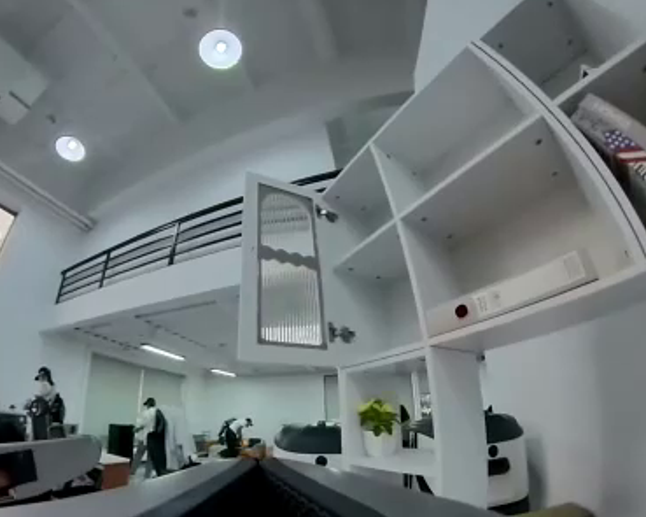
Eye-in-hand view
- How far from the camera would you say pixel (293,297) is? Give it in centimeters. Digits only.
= 73.4
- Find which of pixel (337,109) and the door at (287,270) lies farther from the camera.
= pixel (337,109)
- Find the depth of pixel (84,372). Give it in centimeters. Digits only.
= 335.7
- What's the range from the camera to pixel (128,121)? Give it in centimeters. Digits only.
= 371.7
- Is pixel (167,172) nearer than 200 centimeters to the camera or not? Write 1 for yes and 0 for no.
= 0
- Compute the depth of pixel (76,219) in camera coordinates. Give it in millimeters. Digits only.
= 3949
